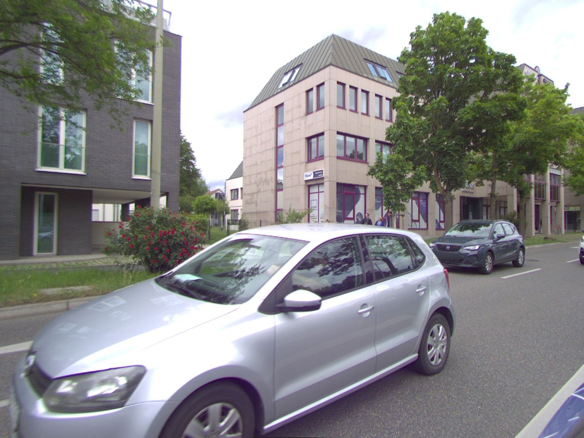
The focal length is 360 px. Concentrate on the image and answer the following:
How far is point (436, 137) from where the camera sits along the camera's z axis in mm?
17398

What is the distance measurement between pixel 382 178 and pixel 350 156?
10.7 m

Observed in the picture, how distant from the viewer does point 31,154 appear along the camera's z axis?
14316 millimetres

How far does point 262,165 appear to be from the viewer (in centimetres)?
3039

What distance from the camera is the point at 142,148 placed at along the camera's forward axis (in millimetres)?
17184

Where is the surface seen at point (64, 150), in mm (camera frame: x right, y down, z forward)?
(-9534, -2767, 15147)

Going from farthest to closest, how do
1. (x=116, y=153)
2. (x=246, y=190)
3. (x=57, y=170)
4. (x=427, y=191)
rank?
1. (x=246, y=190)
2. (x=427, y=191)
3. (x=116, y=153)
4. (x=57, y=170)

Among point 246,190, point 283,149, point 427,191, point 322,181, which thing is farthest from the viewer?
point 246,190

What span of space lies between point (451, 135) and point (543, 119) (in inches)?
210

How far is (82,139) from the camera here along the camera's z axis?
15527 millimetres

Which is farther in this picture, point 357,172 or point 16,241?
point 357,172

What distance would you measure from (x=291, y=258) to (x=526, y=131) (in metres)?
23.6

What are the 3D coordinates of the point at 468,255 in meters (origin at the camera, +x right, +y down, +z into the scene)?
(4.99, 1.00, 10.21)

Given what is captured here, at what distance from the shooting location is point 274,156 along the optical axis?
29.0 metres

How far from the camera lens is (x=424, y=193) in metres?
29.8

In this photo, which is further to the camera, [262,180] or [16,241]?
[262,180]

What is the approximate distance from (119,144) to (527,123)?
22.8 m

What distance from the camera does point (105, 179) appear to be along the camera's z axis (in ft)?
51.9

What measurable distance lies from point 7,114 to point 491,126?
20234 mm

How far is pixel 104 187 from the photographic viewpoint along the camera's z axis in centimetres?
1607

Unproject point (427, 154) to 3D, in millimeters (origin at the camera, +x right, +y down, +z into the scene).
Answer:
(7138, -3269, 18935)

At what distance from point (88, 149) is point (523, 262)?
678 inches

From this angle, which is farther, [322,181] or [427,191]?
[427,191]
